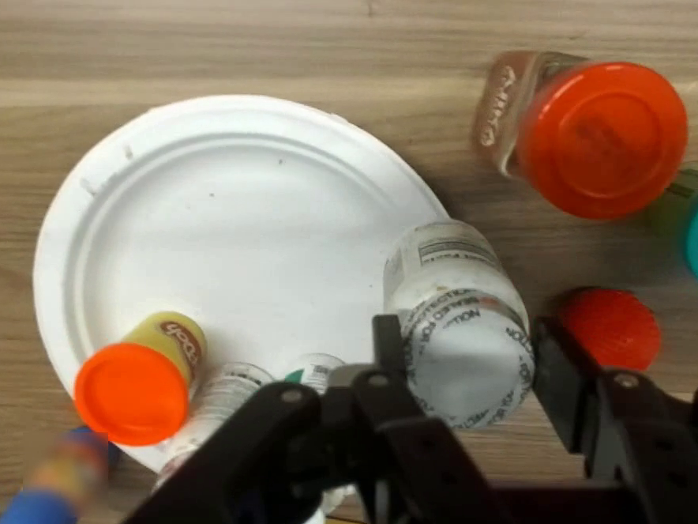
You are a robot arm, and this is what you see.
Is the white bottle located at (455, 278) less than 0.32 m out from the lens?
Yes
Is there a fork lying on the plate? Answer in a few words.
No, there isn't.
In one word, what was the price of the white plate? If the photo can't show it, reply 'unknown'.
Unknown
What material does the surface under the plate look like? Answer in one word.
Wood
